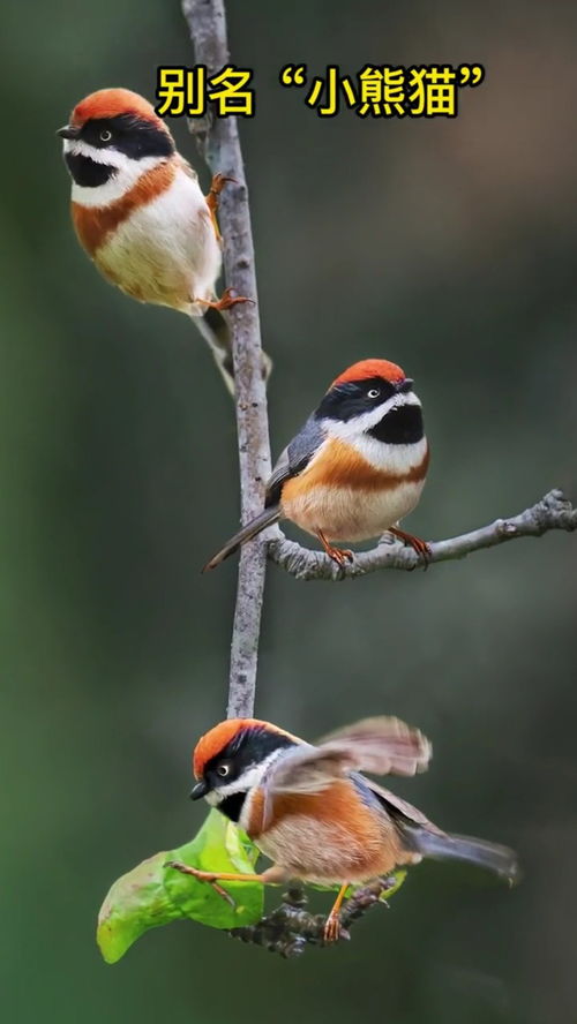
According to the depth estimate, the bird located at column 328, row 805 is 53.4 cm from the camera.
